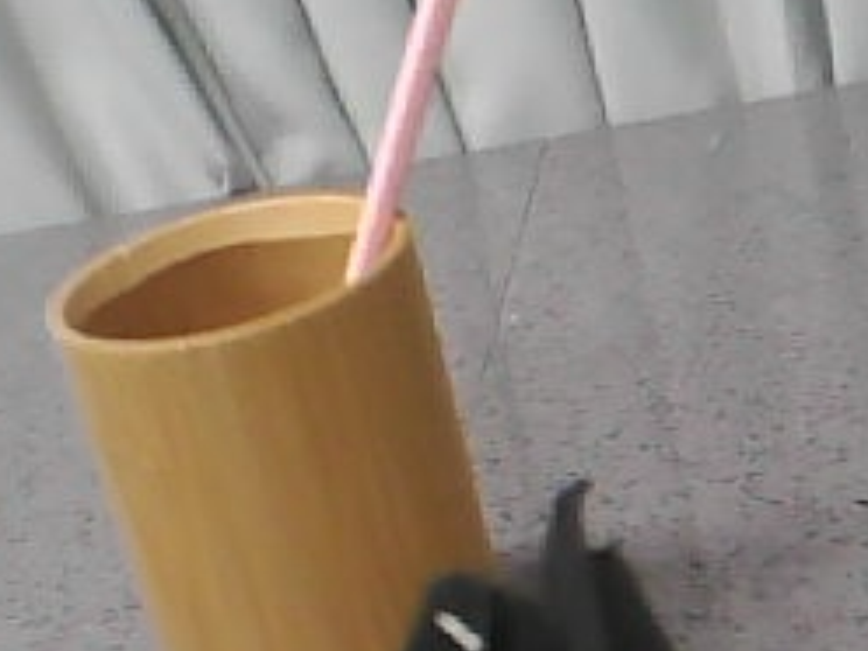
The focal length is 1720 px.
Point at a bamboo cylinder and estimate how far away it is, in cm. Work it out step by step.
Pixel: (267, 400)
Opposite edges: (135, 565), (467, 453)
Apparent size = √((467 - 135)² + (565 - 453)²) = 350 px
Real size ≈ 7.5 cm
Depth = focal length · real size / apparent size = 1720 · 7.5 / 350 = 36.9 cm
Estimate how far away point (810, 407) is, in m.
0.53
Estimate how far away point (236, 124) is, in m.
0.84
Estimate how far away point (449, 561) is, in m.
0.38
